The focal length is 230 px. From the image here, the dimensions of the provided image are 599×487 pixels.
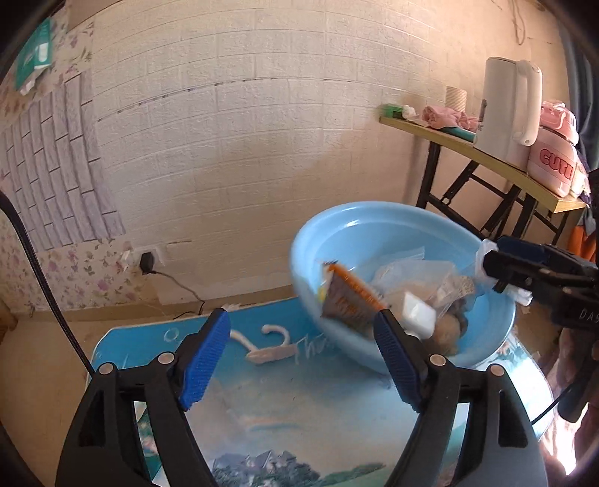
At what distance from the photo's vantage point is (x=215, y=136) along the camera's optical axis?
1.795 feet

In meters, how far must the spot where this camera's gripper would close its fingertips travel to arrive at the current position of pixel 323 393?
0.124

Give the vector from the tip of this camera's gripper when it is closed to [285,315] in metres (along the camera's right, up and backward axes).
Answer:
(-0.019, -0.045, -0.144)

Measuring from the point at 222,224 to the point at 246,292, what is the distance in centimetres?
33.3

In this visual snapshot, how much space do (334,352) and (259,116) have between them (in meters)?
0.590

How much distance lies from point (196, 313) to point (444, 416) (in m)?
0.995

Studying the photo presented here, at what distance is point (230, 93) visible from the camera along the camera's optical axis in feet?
1.588

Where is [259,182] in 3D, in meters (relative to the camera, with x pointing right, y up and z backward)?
(-0.125, 0.205, -0.664)

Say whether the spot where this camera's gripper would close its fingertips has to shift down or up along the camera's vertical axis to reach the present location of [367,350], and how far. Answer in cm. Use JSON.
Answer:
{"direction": "down", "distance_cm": 3.0}

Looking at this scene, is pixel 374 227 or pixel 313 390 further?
pixel 374 227

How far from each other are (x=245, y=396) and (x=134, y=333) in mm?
179

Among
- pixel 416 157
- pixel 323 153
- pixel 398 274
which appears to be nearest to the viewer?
pixel 398 274

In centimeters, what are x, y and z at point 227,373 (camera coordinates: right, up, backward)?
(-7.7, -12.9, -20.9)

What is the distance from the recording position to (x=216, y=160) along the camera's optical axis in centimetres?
58.9

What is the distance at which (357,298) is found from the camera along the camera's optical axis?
0.475ft

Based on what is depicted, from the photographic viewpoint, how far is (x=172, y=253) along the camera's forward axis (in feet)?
2.373

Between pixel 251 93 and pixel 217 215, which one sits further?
pixel 217 215

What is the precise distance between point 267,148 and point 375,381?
0.614m

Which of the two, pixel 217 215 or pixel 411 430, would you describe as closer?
pixel 411 430

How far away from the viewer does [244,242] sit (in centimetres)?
77.8

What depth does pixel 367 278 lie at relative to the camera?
0.312 m

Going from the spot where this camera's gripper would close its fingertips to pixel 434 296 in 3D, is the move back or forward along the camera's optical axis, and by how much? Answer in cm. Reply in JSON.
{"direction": "forward", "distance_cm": 4.4}

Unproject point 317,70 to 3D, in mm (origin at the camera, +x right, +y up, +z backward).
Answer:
(47, 498, -495)

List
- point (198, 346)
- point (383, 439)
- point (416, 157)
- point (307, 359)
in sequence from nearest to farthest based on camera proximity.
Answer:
point (198, 346) < point (383, 439) < point (307, 359) < point (416, 157)

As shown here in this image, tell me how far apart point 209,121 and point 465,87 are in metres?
0.971

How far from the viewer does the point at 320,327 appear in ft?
0.509

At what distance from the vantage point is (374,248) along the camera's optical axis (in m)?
0.320
